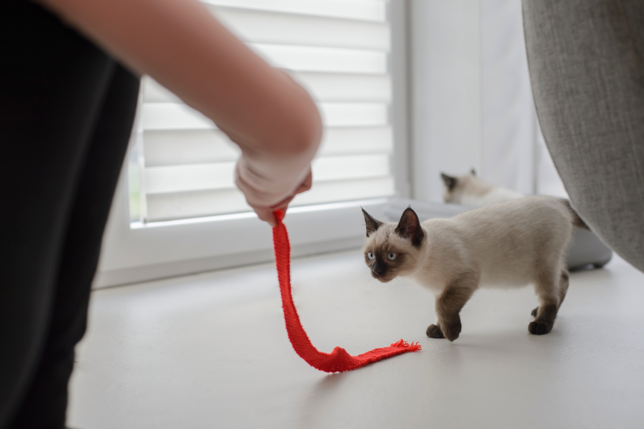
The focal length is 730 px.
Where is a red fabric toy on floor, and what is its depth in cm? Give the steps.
Location: (297, 330)
Edge pixels: (274, 212), (357, 367)
Size in pixels = √((357 - 274)² + (367 - 212)²) = 176 px
Physical size ≈ 17.2 cm
Distance from the camera = focal length · physical size / size in pixels = 730 · 17.2 / 176 = 71.3 cm
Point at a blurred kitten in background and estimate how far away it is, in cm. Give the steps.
Location: (474, 191)
Edge pixels: (445, 186), (524, 196)
Size in pixels = √((524 - 445)² + (196 - 186)²) = 80 px
Physical size ≈ 14.5 cm
Distance from the camera = focal length · physical size / size in pixels = 730 · 14.5 / 80 = 132.3 cm
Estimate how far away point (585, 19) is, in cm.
59.6
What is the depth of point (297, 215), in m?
1.385
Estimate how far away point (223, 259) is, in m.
1.317
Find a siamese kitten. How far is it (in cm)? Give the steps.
Location: (478, 256)
Edge pixels: (364, 259), (565, 252)
Size in pixels = √((565 - 364)² + (259 - 252)²) = 201 px
Physical size ≈ 23.2 cm
Distance from the camera = focal length · physical size / size in pixels = 730 · 23.2 / 201 = 84.3 cm
